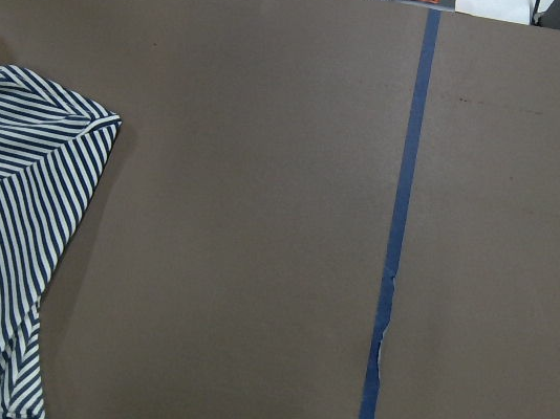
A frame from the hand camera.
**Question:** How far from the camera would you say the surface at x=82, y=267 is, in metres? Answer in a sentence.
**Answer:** From where the picture was taken, the surface at x=82, y=267 is about 0.350 metres away.

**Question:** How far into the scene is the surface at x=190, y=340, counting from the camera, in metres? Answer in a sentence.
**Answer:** The range from the camera to the surface at x=190, y=340 is 0.331 metres.

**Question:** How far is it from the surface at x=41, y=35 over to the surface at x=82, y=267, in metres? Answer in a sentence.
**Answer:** Taking depth into account, the surface at x=41, y=35 and the surface at x=82, y=267 are 0.198 metres apart.

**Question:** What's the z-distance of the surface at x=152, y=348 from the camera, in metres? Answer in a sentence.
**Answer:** The surface at x=152, y=348 sits 0.331 metres from the camera.

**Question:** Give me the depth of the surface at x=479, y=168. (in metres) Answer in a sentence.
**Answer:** The camera's distance to the surface at x=479, y=168 comes out to 0.354 metres.

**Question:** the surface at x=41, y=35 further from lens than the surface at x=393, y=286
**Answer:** yes

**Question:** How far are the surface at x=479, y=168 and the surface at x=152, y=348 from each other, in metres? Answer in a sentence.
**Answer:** distance from the surface at x=479, y=168 to the surface at x=152, y=348 is roughly 0.265 metres

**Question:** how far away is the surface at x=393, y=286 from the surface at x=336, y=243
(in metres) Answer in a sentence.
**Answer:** The surface at x=336, y=243 and the surface at x=393, y=286 sit about 0.050 metres from each other.

